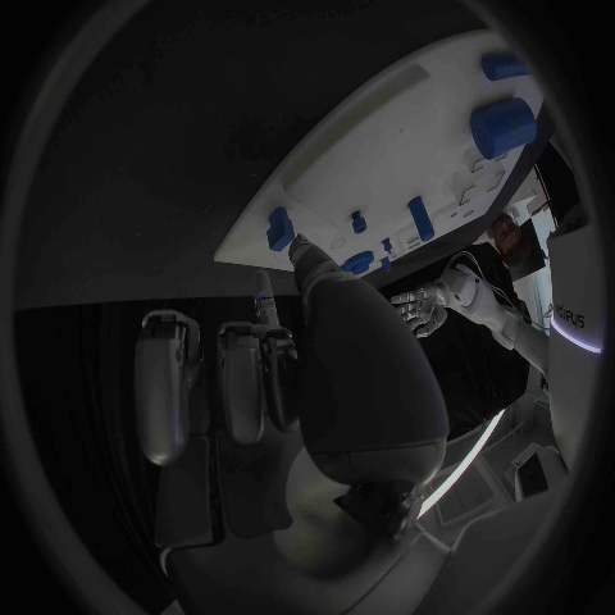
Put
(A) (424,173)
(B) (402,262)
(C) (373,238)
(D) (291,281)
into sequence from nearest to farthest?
(A) (424,173), (C) (373,238), (D) (291,281), (B) (402,262)

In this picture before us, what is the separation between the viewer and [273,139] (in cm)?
9.0

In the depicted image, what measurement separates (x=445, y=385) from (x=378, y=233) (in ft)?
4.04

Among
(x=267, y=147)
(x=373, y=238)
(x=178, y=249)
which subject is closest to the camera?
(x=267, y=147)

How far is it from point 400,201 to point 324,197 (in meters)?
0.09

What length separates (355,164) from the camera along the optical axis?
0.10m

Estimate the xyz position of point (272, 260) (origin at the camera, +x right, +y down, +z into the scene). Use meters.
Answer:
(-0.043, -0.051, 0.232)

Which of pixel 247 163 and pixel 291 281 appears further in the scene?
pixel 291 281

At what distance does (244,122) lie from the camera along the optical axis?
7.4 cm

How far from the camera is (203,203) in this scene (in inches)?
4.48

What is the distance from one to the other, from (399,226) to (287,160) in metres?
0.21

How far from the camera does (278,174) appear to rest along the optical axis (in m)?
0.11

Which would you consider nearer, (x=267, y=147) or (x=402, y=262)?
(x=267, y=147)

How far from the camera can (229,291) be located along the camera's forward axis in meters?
0.29

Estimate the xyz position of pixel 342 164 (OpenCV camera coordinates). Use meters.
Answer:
(0.026, -0.076, 0.098)

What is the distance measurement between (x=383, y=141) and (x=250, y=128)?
0.08 metres

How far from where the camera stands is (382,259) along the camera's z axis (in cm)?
36.7

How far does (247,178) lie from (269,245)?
49 millimetres

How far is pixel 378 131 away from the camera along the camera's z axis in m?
0.08

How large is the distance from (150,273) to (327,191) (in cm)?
21.0

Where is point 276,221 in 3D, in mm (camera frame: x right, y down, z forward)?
(-23, -59, 140)

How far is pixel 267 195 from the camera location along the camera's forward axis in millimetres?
126
